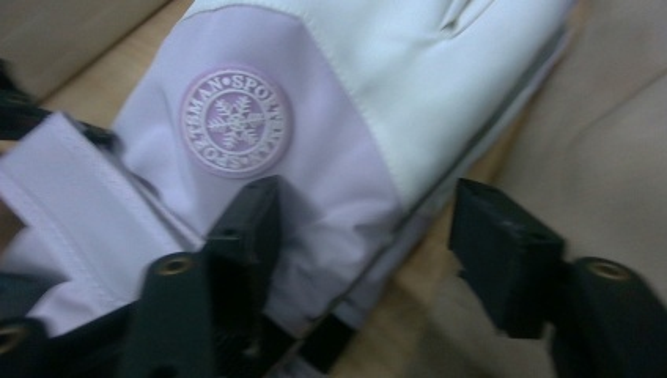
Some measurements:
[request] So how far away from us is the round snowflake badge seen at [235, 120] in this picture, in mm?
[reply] 97
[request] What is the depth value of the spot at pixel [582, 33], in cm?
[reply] 15.0
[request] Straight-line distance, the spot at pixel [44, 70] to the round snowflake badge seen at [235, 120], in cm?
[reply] 21.8
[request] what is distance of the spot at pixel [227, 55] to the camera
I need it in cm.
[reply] 9.4
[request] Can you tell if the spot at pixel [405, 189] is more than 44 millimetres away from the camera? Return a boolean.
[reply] True
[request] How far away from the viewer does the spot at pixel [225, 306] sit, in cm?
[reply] 7.1
